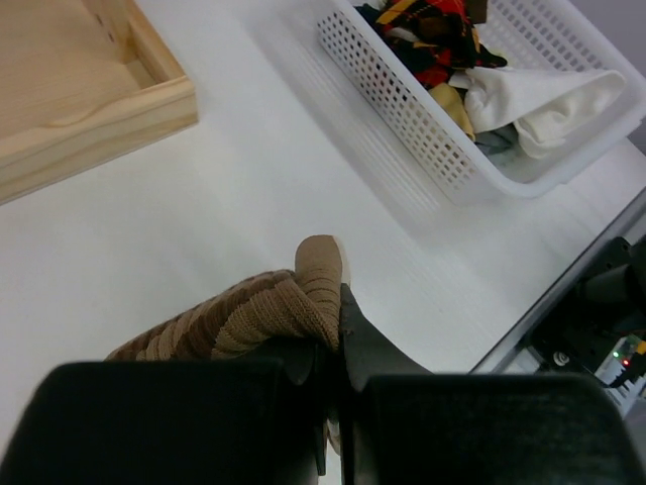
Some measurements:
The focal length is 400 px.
- more remote of the brown-and-cream striped sock seen at 252,316 and the white perforated basket seen at 403,100: white perforated basket
- distance from camera to the spot at 232,149 (cm): 40
- larger camera distance the spot at 24,186 or the spot at 220,45: spot at 220,45
- the spot at 183,236 observed depth (cm): 35
- camera range to the spot at 186,108 (cm): 37
- the spot at 112,15/the spot at 225,353 closer to camera: spot at 225,353
